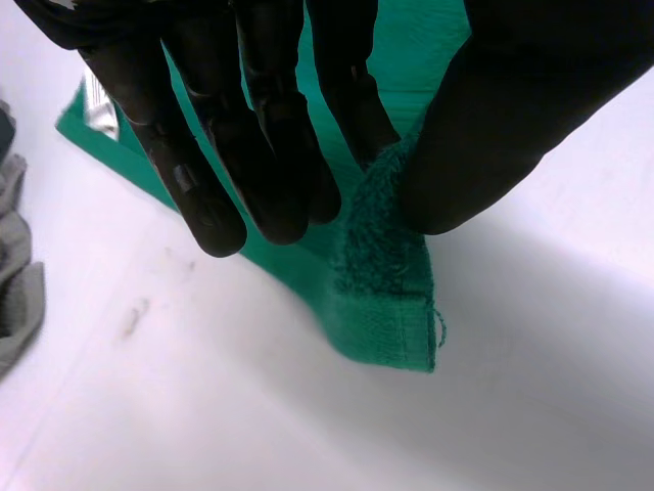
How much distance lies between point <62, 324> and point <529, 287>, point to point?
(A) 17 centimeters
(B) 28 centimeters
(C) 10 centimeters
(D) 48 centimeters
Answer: B
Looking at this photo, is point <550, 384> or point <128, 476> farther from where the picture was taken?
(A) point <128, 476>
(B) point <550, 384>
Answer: A
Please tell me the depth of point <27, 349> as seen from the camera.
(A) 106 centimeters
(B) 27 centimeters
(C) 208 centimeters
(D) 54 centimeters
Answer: B
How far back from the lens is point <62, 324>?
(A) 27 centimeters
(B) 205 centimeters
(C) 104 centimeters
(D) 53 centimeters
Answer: A
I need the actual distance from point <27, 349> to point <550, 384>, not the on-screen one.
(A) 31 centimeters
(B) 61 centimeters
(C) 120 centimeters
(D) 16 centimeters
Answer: A
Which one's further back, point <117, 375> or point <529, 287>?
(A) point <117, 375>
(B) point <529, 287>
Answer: A
